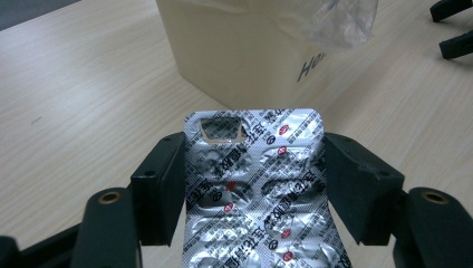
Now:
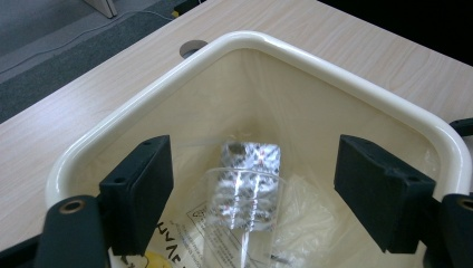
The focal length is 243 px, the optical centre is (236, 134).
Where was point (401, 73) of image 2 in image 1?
out of view
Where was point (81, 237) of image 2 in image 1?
on the gripper
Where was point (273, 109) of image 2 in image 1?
out of view
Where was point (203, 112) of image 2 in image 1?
out of view
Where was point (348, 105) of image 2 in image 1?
out of view
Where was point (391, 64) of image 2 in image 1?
out of view
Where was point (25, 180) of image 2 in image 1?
[74, 38]
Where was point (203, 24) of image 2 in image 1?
out of view
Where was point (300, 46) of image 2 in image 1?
out of view
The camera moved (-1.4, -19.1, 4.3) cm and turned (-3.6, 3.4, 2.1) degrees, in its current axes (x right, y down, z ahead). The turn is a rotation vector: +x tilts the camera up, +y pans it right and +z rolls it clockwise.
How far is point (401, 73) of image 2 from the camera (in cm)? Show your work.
Same point in image 1: out of view, so can't triangulate
Estimated depth ~ 35.6 cm
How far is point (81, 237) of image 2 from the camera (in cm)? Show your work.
Same point in image 1: it moves with the camera, so can't triangulate
Estimated depth ~ 5.2 cm
